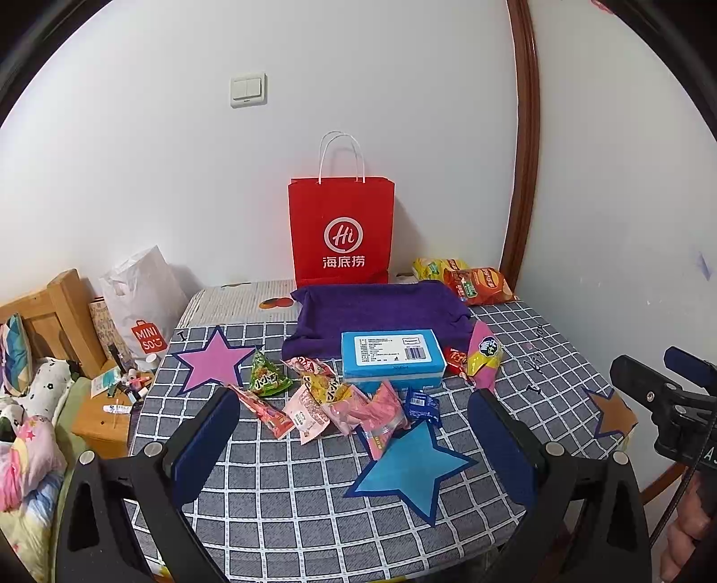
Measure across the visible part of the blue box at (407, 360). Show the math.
True span ≈ 15.5 cm
Edge pixels: (343, 362), (444, 359)
Span in pixels = √((444 - 343)² + (362 - 359)²) = 101 px
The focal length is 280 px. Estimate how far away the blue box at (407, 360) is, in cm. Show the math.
Depth = focal length × true span / span in pixels = 280 × 15.5 / 101 = 43.0 cm
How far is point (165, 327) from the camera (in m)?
0.584
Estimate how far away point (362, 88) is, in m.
0.510
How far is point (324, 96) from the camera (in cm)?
50.8
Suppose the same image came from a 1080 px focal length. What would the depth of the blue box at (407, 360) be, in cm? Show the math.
Depth = focal length × true span / span in pixels = 1080 × 15.5 / 101 = 165.7 cm
